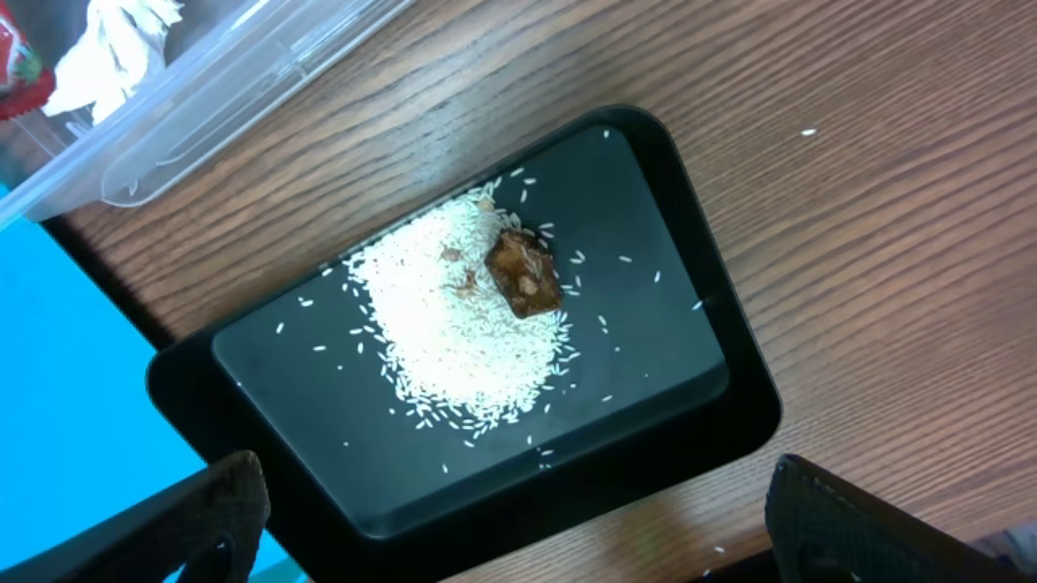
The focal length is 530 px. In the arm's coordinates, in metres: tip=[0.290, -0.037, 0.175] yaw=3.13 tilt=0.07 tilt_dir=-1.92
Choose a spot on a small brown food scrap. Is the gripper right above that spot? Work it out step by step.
Small brown food scrap: at (520, 266)
Where the gripper would land: (507, 239)
Error right in the picture: about 0.006 m
Error up in the picture: about -0.011 m
Picture right, in the arm's axes = (cos(yaw), sin(yaw)) = (cos(3.13), sin(3.13)) = (-1.000, 0.012)
Picture up, in the arm's axes = (-sin(yaw), cos(yaw)) = (-0.012, -1.000)
Move = error right * picture right + error up * picture up = 0.006 * (-1.000, 0.012) + (-0.011) * (-0.012, -1.000) = (-0.006, 0.011) m
Goal = tip + move = (0.290, -0.037) + (-0.006, 0.011) = (0.284, -0.026) m
Distance to move = sqrt((-0.006)^2 + 0.011^2) = 0.013 m
Lined up (within 0.02 m)? 0.013 < 0.02, so yes
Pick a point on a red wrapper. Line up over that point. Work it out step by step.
Red wrapper: at (26, 99)
Where the gripper would land: (507, 239)
Error right in the picture: about -0.204 m
Error up in the picture: about 0.064 m
Picture right, in the arm's axes = (cos(yaw), sin(yaw)) = (cos(3.13), sin(3.13)) = (-1.000, 0.012)
Picture up, in the arm's axes = (-sin(yaw), cos(yaw)) = (-0.012, -1.000)
Move = error right * picture right + error up * picture up = -0.204 * (-1.000, 0.012) + 0.064 * (-0.012, -1.000) = (0.203, -0.066) m
Goal = tip + move = (0.290, -0.037) + (0.203, -0.066) = (0.493, -0.103) m
Distance to move = sqrt(0.203^2 + (-0.066)^2) = 0.213 m
Lined up before the move (within 0.02 m)? 0.213 >= 0.02, so no
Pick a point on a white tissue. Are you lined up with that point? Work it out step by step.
White tissue: at (117, 55)
Where the gripper would land: (507, 239)
Error right in the picture: about -0.161 m
Error up in the picture: about 0.081 m
Picture right, in the arm's axes = (cos(yaw), sin(yaw)) = (cos(3.13), sin(3.13)) = (-1.000, 0.012)
Picture up, in the arm's axes = (-sin(yaw), cos(yaw)) = (-0.012, -1.000)
Move = error right * picture right + error up * picture up = -0.161 * (-1.000, 0.012) + 0.081 * (-0.012, -1.000) = (0.160, -0.083) m
Goal = tip + move = (0.290, -0.037) + (0.160, -0.083) = (0.450, -0.120) m
Distance to move = sqrt(0.160^2 + (-0.083)^2) = 0.180 m
Lined up (within 0.02 m)? 0.180 >= 0.02, so no
